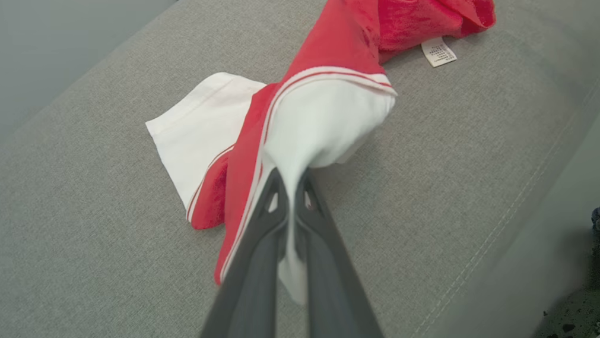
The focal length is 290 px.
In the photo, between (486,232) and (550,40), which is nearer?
(486,232)

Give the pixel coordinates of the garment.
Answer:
[325, 108]

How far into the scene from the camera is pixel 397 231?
0.802 ft

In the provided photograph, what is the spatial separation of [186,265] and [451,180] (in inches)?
9.33

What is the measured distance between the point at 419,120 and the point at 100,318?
329 millimetres

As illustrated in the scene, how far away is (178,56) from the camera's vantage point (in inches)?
13.31

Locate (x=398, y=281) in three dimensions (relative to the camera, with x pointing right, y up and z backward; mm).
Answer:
(76, -88, -235)

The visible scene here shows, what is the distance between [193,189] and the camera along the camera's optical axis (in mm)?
259

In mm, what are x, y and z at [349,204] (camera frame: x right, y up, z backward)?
(41, -29, -250)

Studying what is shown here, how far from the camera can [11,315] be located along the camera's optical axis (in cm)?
24.4

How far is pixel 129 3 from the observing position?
58.6 centimetres

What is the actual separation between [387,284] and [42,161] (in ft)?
1.27

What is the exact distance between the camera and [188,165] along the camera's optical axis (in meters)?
0.27

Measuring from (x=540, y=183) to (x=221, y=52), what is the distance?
1.126 ft

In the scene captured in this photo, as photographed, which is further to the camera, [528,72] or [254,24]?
[254,24]

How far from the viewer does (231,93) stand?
28.6 centimetres

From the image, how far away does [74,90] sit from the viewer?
0.36 metres

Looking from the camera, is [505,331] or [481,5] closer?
[505,331]
